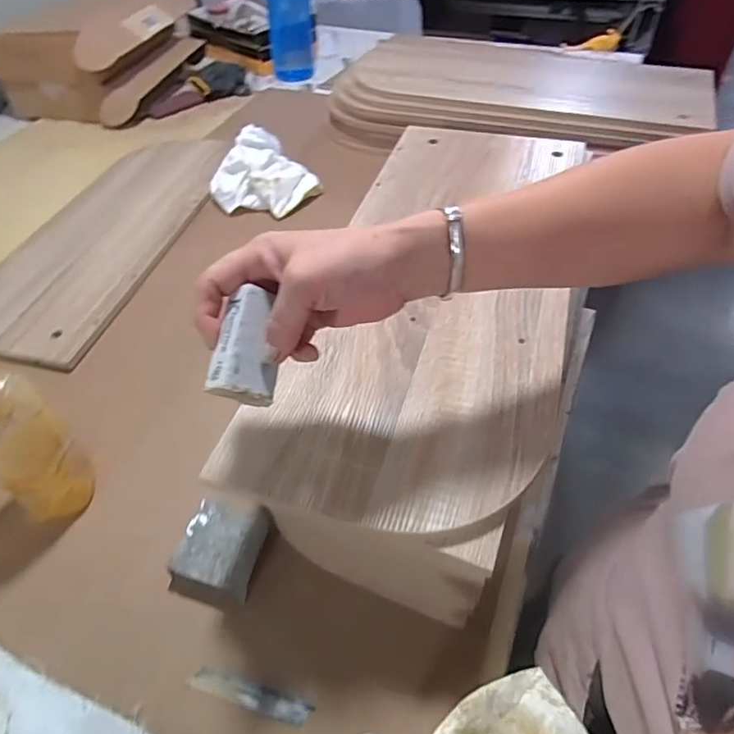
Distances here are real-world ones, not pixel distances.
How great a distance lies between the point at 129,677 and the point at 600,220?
18.50 inches

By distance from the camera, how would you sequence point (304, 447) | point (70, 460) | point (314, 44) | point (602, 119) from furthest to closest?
point (314, 44) → point (602, 119) → point (70, 460) → point (304, 447)

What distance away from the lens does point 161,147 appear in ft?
3.417

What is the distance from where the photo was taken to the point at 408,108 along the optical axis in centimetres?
92.0

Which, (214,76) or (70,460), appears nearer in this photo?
(70,460)

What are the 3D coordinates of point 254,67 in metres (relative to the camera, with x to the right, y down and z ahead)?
(-0.296, -0.779, 1.355)

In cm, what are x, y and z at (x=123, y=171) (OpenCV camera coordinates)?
(-46.5, -37.1, 97.7)

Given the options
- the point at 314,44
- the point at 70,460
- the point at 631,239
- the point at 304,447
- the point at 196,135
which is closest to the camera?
the point at 631,239

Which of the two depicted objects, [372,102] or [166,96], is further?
[166,96]

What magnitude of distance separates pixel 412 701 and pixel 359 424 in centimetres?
21.2

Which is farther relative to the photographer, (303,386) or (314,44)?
(314,44)

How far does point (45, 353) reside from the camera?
0.631m

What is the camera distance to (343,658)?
427 millimetres

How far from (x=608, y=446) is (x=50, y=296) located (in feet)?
2.599

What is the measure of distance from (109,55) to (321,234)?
3.368 feet

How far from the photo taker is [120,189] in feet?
3.002

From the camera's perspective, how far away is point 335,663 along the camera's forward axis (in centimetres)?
42.4

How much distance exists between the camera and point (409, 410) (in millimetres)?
417

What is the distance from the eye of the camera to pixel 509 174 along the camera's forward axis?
0.668m

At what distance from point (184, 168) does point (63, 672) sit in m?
0.830

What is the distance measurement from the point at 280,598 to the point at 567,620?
0.227 m

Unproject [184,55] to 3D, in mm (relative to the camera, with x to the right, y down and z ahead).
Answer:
(-434, -735, 1218)

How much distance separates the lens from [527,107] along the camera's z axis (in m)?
0.872
